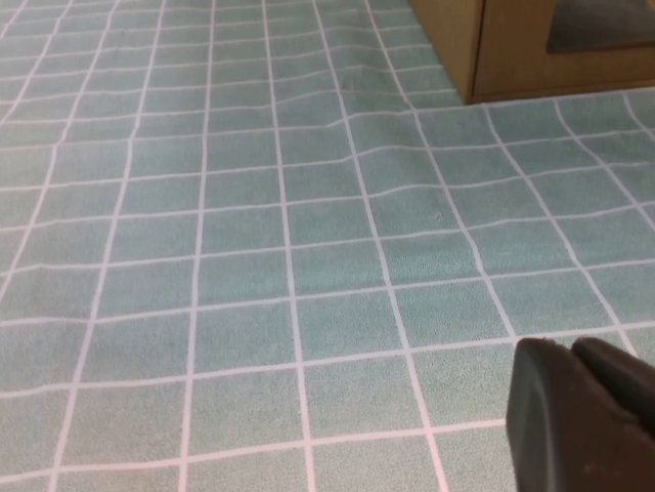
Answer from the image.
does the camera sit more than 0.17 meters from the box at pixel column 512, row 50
yes
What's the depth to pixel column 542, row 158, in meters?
0.376 meters
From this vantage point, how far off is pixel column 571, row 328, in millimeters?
275 millimeters
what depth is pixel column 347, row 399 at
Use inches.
9.8 inches
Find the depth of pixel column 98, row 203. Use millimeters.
355 millimeters
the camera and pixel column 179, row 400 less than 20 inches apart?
yes
